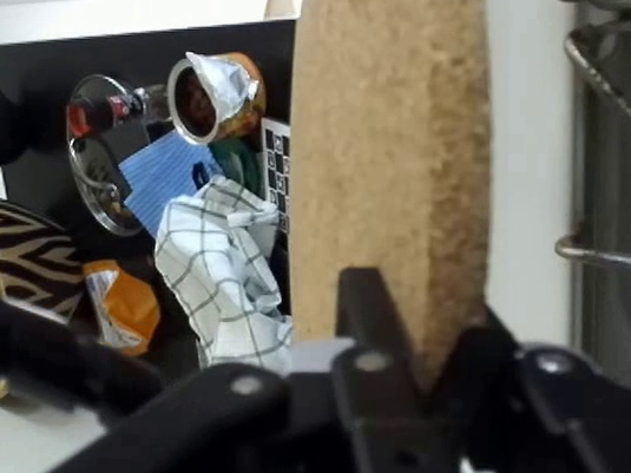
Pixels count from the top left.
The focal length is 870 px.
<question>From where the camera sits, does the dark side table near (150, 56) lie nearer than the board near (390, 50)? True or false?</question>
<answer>false</answer>
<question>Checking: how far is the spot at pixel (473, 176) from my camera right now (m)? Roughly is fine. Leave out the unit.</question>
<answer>0.15</answer>
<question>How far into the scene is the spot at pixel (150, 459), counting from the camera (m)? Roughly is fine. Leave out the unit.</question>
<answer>0.10</answer>
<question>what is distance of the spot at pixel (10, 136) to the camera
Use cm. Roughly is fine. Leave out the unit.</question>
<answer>120</answer>
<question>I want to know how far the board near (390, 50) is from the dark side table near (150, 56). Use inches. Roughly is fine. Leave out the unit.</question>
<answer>33</answer>
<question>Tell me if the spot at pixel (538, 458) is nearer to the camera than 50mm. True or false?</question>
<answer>false</answer>
